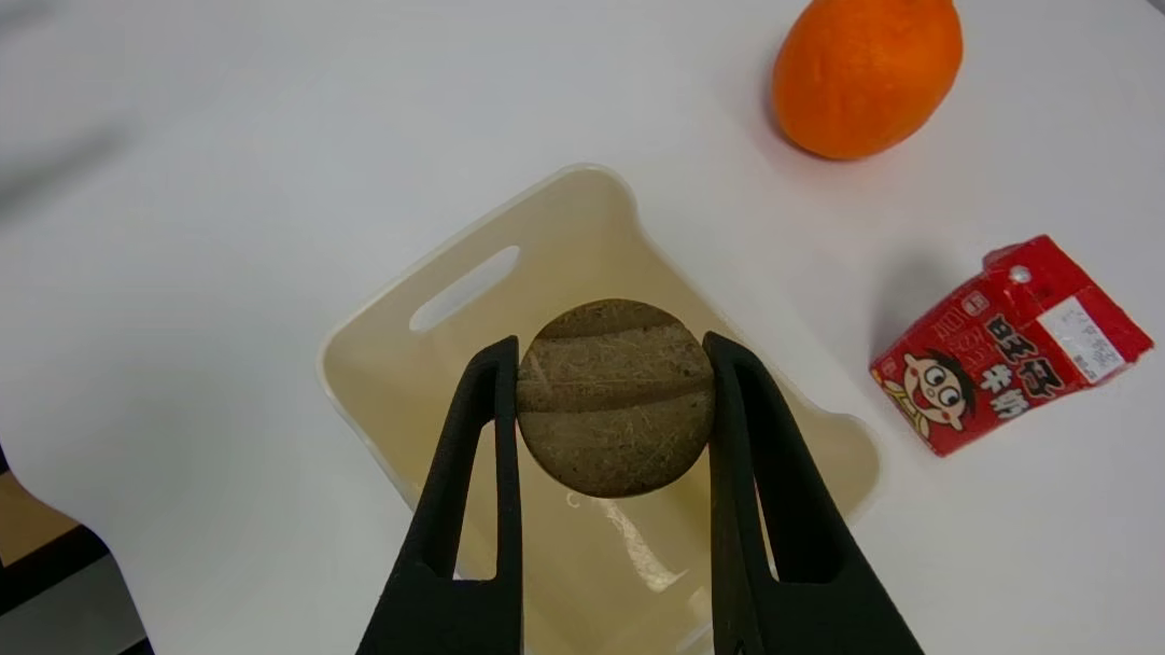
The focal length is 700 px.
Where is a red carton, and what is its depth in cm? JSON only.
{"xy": [1012, 345], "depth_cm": 22.7}
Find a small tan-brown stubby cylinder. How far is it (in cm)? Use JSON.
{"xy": [616, 400], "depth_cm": 10.8}
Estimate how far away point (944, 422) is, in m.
0.27
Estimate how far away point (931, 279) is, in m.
0.32
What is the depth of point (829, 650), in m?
0.07
